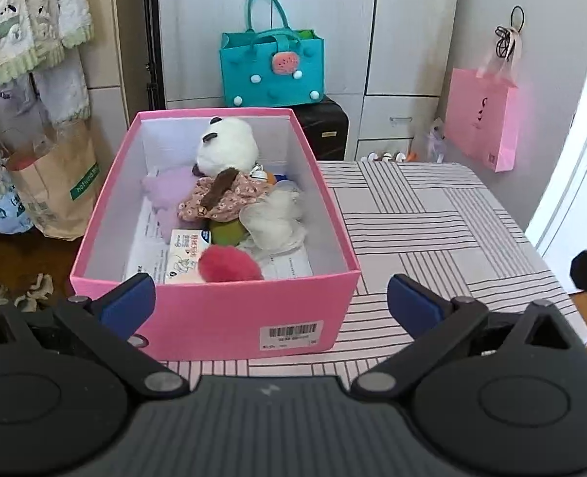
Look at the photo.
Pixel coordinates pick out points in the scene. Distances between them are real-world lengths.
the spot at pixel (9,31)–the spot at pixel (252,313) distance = 0.891 metres
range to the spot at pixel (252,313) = 0.255 metres
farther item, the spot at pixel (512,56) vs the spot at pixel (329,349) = the spot at pixel (512,56)
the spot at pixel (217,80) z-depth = 1.072 metres
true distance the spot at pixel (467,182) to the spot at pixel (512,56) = 0.623 metres
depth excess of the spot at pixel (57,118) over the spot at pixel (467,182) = 0.435 metres
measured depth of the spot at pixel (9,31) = 0.560 metres
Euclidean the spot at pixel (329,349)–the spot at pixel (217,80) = 1.003 metres
